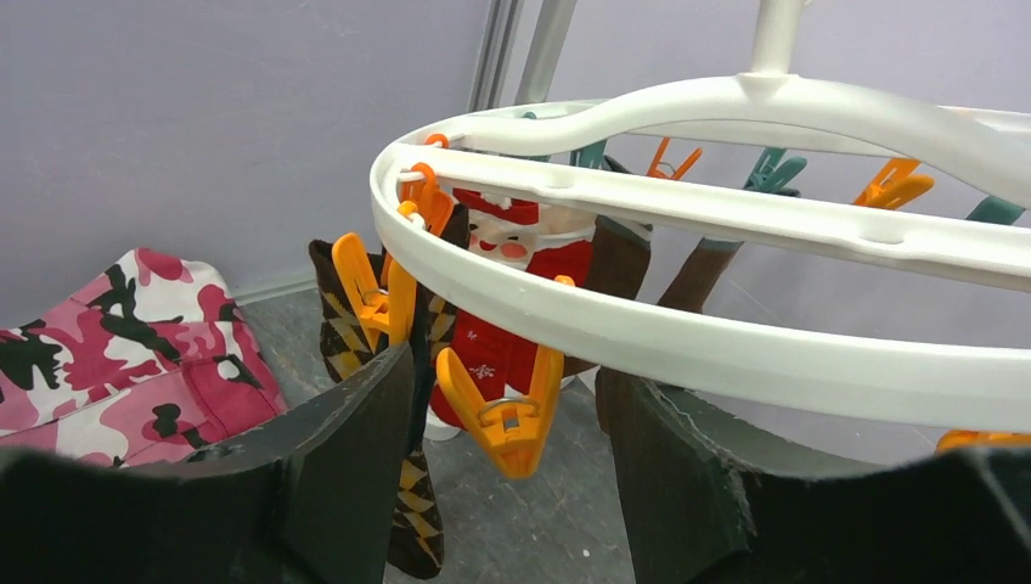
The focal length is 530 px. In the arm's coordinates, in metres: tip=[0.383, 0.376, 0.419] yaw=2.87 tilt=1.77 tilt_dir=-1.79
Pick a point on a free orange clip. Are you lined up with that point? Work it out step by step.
Free orange clip: at (503, 414)
Where the gripper would land if it went straight down: below the picture
Gap right in the picture ~ 0.004 m
Gap up in the picture ~ -0.006 m, after correcting for the viewing angle (in raw pixels, the point is above the landing spot)
Picture right, in the arm's axes = (cos(yaw), sin(yaw)) = (cos(2.87), sin(2.87)) = (-0.963, 0.268)
Picture up, in the arm's axes = (-sin(yaw), cos(yaw)) = (-0.268, -0.963)
Move = gap right * picture right + gap up * picture up = 0.004 * (-0.963, 0.268) + (-0.006) * (-0.268, -0.963) = (-0.002, 0.007) m
Target = tip + move = (0.383, 0.376) + (-0.002, 0.007) = (0.381, 0.383) m
Distance to move = sqrt((-0.002)**2 + 0.007**2) = 0.007 m
Lined up (within 0.02 m)? 0.007 < 0.02, so yes
